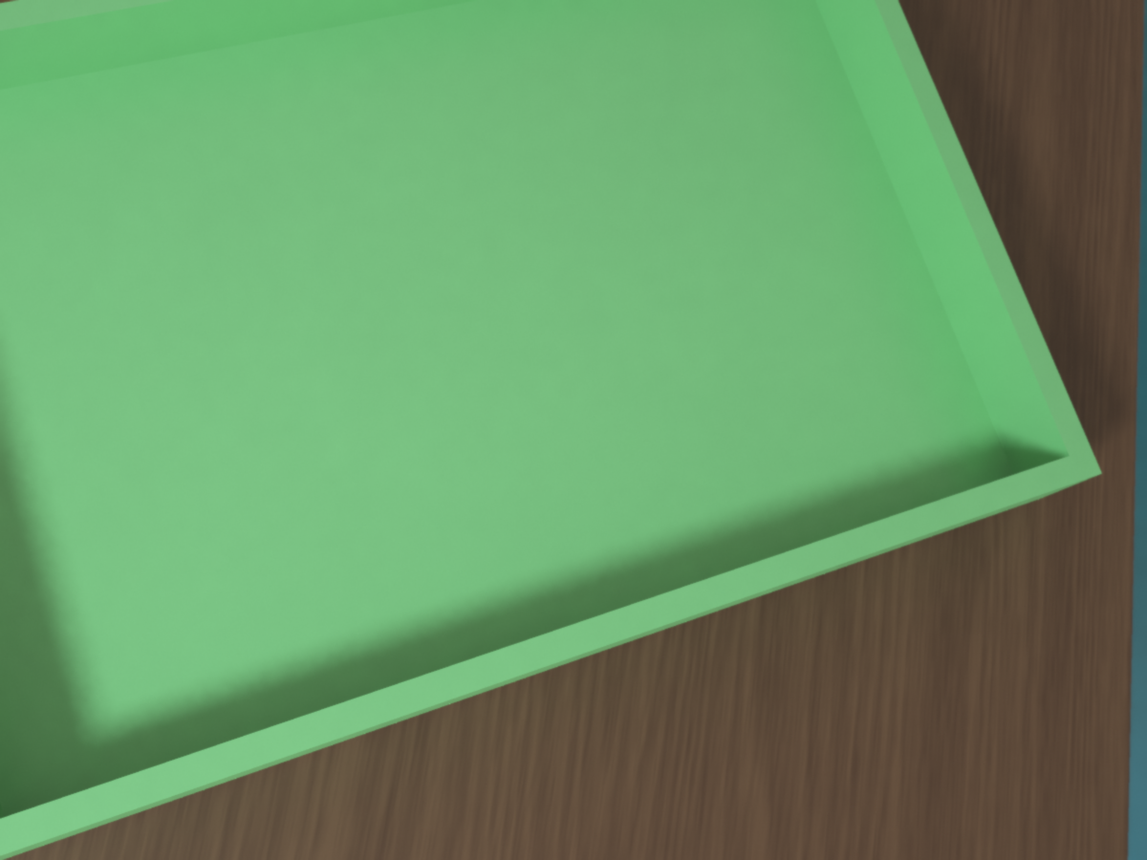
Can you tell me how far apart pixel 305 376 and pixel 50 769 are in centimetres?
11.3

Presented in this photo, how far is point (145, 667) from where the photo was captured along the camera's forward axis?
0.33m

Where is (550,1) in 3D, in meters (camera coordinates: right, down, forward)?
(-0.007, -0.126, 0.408)

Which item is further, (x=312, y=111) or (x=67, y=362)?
(x=312, y=111)

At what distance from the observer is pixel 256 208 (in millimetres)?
370

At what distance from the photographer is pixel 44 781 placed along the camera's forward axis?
1.051 feet

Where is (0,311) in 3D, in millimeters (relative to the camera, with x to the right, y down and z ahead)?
(-143, -30, 347)

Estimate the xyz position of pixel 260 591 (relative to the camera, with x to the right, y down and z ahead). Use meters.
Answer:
(-0.077, 0.040, 0.343)

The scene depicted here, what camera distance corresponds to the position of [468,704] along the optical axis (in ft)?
1.15

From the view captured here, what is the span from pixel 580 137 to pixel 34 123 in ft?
0.48

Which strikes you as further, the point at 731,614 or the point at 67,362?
the point at 731,614

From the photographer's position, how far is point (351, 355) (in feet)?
1.20

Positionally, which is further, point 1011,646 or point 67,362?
point 1011,646

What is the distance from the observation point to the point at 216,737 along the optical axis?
33.2 centimetres

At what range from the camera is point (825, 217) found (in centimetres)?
40.9

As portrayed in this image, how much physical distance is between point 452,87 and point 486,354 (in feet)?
0.26

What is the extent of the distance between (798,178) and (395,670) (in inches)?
7.32

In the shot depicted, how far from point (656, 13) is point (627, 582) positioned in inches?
6.77

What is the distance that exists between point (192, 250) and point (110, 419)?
0.163 feet

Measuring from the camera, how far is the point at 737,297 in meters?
0.40

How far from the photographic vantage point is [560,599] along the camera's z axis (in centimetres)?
36.0
